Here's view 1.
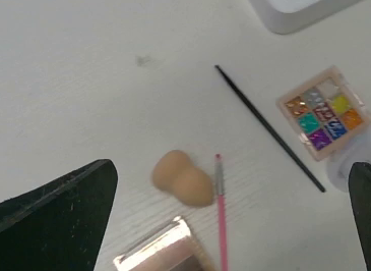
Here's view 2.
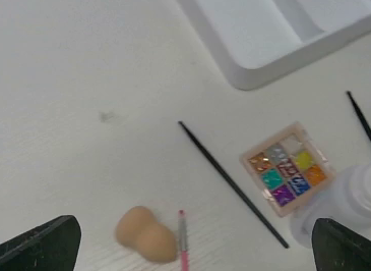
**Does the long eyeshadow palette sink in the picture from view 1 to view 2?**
yes

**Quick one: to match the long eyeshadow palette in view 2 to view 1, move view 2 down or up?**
up

